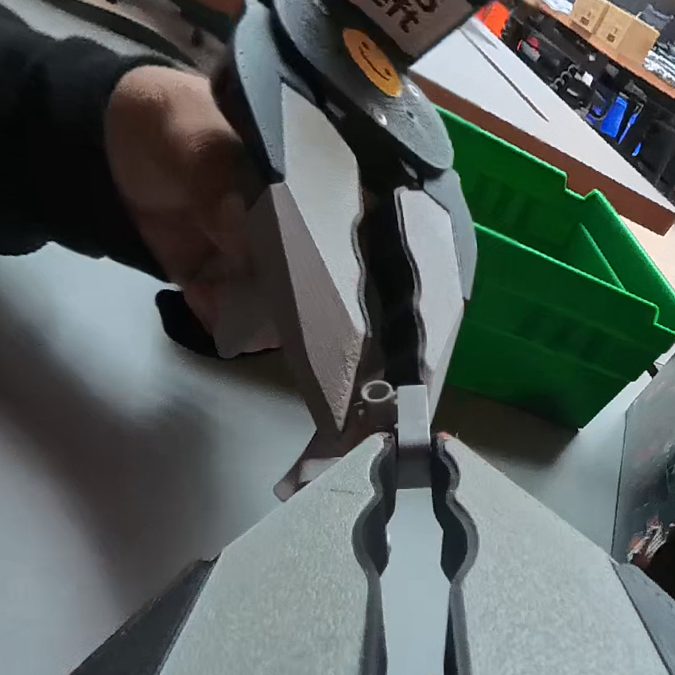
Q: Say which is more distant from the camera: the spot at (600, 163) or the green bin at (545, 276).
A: The spot at (600, 163).
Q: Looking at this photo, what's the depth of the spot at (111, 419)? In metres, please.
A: 0.286 m.
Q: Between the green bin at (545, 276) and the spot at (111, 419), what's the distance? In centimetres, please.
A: 23.6 cm.
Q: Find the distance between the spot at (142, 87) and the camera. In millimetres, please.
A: 268 mm.
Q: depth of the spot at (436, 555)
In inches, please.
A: 11.1 in.
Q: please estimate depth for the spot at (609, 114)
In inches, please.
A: 153.6 in.
